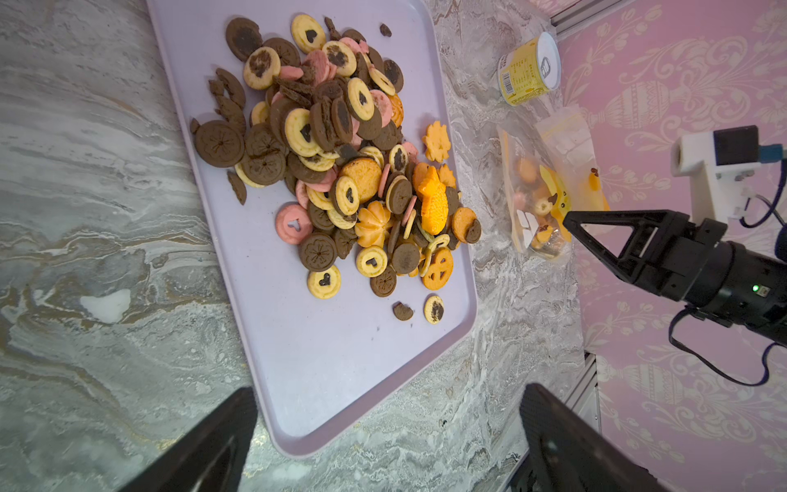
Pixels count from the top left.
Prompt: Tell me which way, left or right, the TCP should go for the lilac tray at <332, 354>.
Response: My answer: left.

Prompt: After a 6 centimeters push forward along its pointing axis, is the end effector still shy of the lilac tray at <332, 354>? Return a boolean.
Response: True

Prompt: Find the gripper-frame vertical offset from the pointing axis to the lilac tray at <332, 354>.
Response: Move 10.8 centimeters down.

